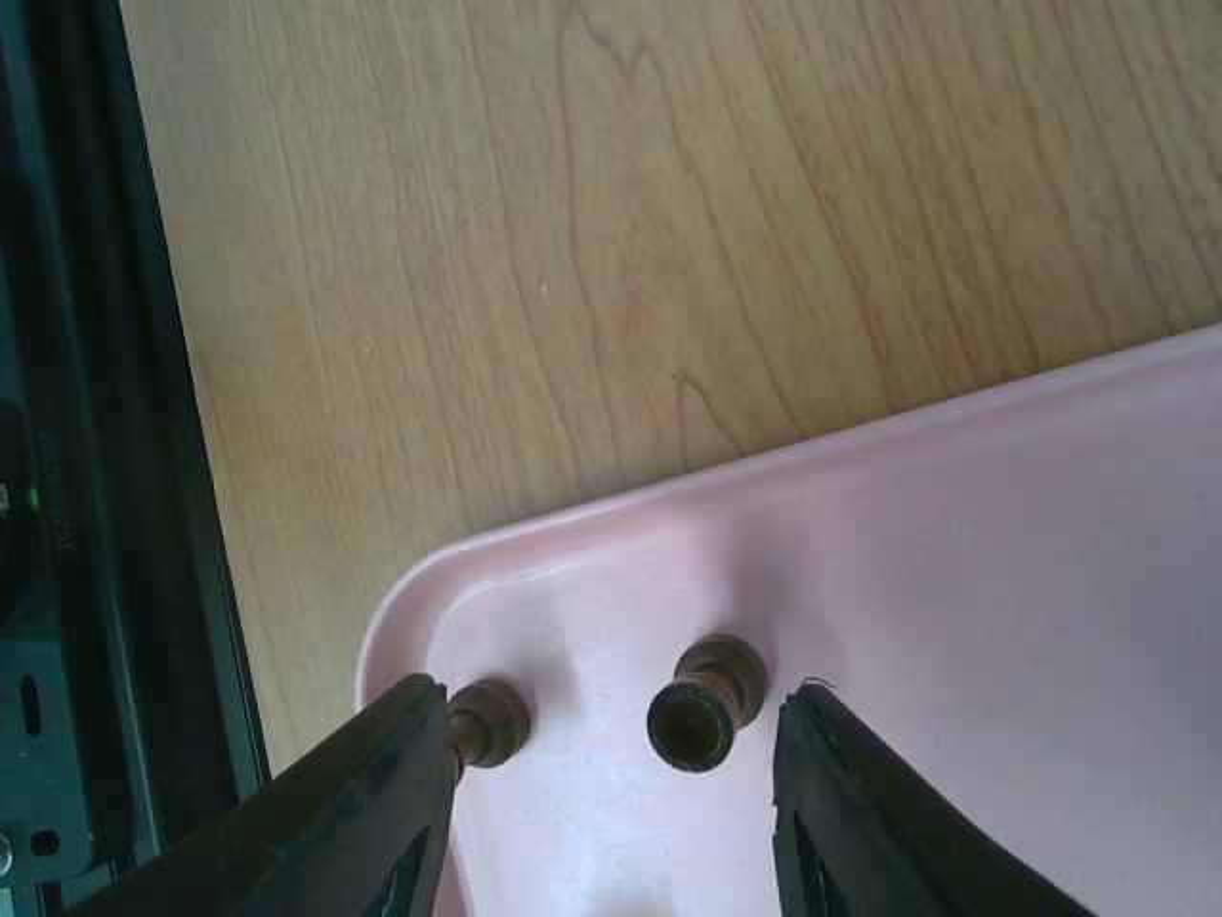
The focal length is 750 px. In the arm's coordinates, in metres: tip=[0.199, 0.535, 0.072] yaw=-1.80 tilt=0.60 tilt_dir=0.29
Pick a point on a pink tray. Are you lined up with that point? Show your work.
Pink tray: pixel (990, 564)
Spot straight below the gripper: (661, 688)
Offset right in the picture ≈ 0.049 m
Offset up in the picture ≈ 0.018 m
Picture right, in the arm's axes = (cos(yaw), sin(yaw)) = (cos(-1.80), sin(-1.80)) = (-0.227, -0.974)
Picture up, in the arm's axes = (-sin(yaw), cos(yaw)) = (0.974, -0.227)
Move = offset right × picture right + offset up × picture up = 0.049 × (-0.227, -0.974) + 0.018 × (0.974, -0.227) = (0.006, -0.052) m
Goal = tip + move = (0.199, 0.535) + (0.006, -0.052) = (0.205, 0.483) m
Length of the move = √(0.006² + (-0.052)²) = 0.052 m
Lined up (within 0.02 m)? 0.052 ≥ 0.02, so no
